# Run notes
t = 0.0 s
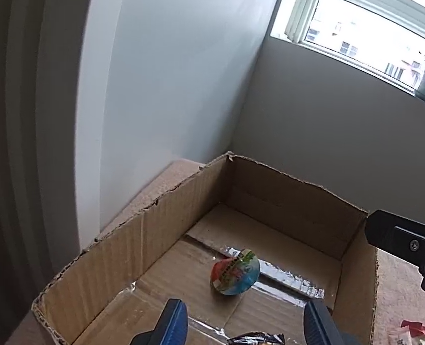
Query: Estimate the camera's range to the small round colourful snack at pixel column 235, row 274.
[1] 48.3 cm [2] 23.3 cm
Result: 2
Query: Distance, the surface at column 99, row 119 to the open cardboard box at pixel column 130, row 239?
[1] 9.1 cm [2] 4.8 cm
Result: 1
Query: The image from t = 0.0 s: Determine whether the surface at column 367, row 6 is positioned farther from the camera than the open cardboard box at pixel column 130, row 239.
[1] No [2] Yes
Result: 2
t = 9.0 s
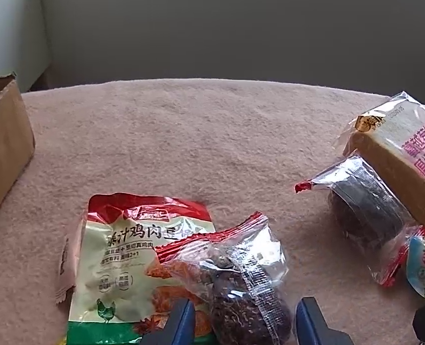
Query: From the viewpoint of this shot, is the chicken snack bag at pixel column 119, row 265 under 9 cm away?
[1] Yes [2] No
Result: 2
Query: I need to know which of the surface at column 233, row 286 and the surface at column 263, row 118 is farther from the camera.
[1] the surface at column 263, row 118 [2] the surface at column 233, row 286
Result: 1
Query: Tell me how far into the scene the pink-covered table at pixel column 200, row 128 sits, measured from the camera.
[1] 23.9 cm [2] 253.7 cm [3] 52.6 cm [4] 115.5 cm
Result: 1
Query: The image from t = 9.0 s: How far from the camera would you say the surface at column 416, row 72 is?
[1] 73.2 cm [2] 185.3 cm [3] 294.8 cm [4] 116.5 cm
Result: 1
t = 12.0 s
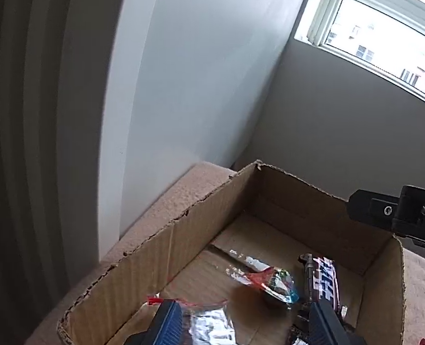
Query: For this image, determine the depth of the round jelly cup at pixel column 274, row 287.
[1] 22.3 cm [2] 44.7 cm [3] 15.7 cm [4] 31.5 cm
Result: 1
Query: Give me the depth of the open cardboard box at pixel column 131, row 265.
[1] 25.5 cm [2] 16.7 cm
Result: 2
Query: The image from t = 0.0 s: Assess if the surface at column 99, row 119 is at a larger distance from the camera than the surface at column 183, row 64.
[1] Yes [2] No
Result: 2
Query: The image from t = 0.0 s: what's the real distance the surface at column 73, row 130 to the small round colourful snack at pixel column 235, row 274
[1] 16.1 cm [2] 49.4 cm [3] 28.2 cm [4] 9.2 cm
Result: 1
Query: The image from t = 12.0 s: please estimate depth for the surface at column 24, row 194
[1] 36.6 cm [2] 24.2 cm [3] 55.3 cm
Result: 2
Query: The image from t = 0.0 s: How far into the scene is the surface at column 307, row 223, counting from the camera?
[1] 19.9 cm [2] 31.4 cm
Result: 2
